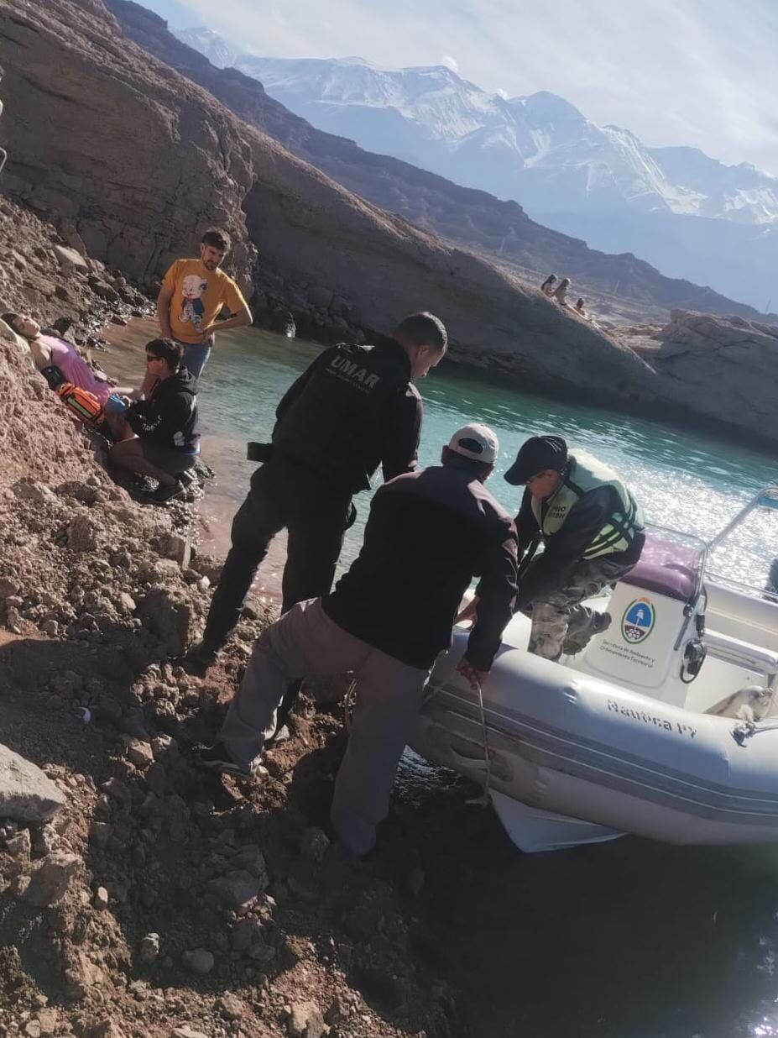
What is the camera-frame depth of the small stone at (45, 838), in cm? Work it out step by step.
Opposite edges: (43, 824), (43, 856)
Actual span parallel to the image plane ≈ 8.5 cm
Span in pixels = 856 - 824 = 32 px
Focal length ≈ 920 px
Distance from the camera = focal length · actual span / span in pixels = 920 · 8.5 / 32 = 244.4 cm
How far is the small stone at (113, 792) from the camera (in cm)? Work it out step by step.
Opposite edges: (100, 783), (130, 802)
Actual span parallel to the image plane ≈ 10.9 cm
Span in pixels = √((130 - 100)² + (802 - 783)²) = 36 px
Distance from the camera = focal length · actual span / span in pixels = 920 · 10.9 / 36 = 278.6 cm
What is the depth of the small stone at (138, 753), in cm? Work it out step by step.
Opposite edges: (137, 738), (137, 768)
Actual span parallel to the image plane ≈ 10.0 cm
Span in pixels = 768 - 738 = 30 px
Distance from the camera = focal length · actual span / span in pixels = 920 · 10.0 / 30 = 306.7 cm
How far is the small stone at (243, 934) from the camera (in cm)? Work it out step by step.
Opposite edges: (244, 916), (244, 952)
Actual span parallel to the image plane ≈ 10.6 cm
Span in pixels = 952 - 916 = 36 px
Distance from the camera = focal length · actual span / span in pixels = 920 · 10.6 / 36 = 270.9 cm
